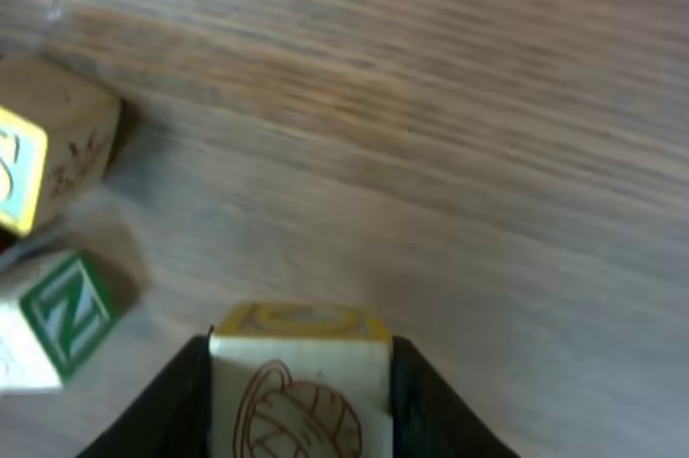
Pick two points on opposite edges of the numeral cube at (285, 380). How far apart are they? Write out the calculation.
Physical span ≈ 2.8 cm
Edges: (212, 380), (389, 380)
Span in the image = 389 − 212 = 177 px
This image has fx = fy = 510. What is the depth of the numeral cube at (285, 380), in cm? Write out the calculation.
Distance = focal length × physical span ÷ span in the image = 510 × 2.8 ÷ 177 = 8.1 cm
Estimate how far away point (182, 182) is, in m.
0.142
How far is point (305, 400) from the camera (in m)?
0.080
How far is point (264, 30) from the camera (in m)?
0.121
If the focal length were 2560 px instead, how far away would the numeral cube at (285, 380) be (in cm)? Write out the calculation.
Distance = focal length × physical span ÷ span in the image = 2560 × 2.8 ÷ 177 = 40.5 cm
